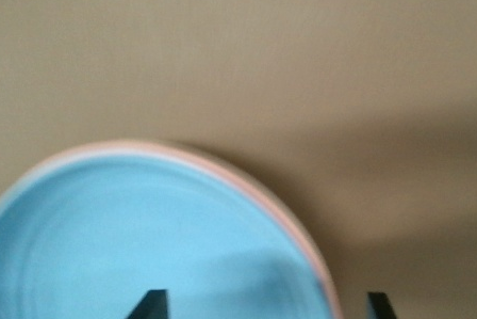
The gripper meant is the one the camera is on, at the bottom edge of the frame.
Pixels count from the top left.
Prompt: how far is the pink plate located at column 293, row 222 in front of gripper along the direction its pointing
a: 4.3 cm
b: 3.0 cm
Response: a: 4.3 cm

Prompt: Verify: TCP axis passes within 4.7 cm of the pink plate located at column 293, row 222.
a: Yes
b: No
Response: a: Yes

